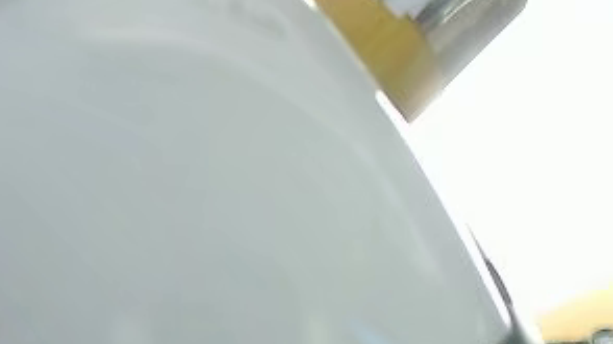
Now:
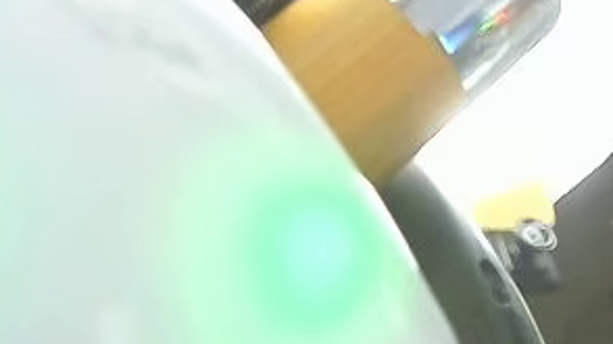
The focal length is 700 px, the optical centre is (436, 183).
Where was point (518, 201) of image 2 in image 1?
[593, 308]
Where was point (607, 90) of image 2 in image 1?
out of view
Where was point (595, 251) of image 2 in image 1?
out of view
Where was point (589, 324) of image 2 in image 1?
out of view
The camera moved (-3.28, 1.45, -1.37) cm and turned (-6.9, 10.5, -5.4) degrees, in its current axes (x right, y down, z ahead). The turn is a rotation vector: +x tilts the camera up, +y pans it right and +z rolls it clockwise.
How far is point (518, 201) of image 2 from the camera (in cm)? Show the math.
In image 1: (593, 308)
Lens distortion: small
Without the rotation = (593, 308) rotated by (6.9, -10.5, 5.4) degrees = (453, 228)
Disparity in x = 453 − 518 = -65 px
Pixels from centre = 453 − 436 = 17 px
Depth = (focal length × move right − pixels from centre × move ahead) / disparity = (700 × (-3.28) − 17 × (-1.37)) / (-65) = (-2296 − (-23.29)) / (-65) = -2272.71 / (-65) = 35.0 cm
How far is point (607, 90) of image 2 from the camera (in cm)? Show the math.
In image 1: out of view, so can't triangulate
Depth ≈ 64.8 cm
